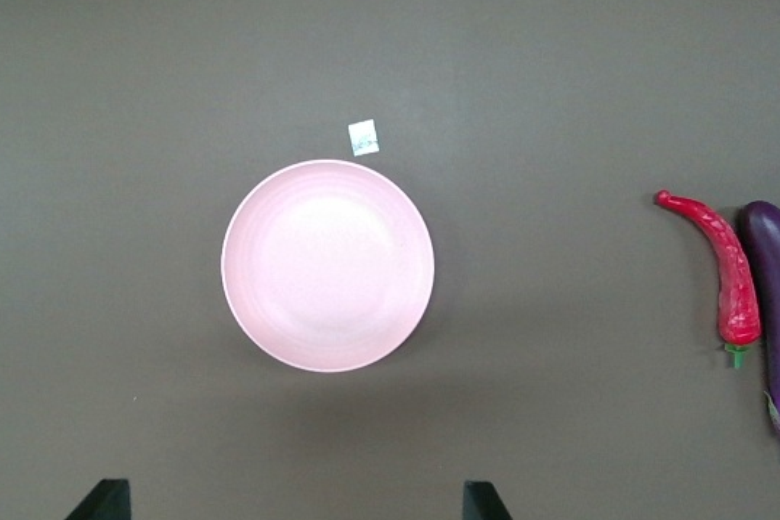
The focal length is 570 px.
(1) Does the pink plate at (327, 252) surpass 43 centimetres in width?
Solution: no
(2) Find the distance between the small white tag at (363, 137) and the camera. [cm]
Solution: Roughly 53.0 centimetres.
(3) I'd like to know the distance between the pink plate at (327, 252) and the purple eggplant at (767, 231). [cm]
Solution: approx 39.1 centimetres
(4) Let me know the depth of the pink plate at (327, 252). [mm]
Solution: Somewhere near 537 millimetres.
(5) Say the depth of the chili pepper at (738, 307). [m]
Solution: 0.498 metres or so.
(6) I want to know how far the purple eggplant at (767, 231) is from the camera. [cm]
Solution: Estimated at 49.0 centimetres.
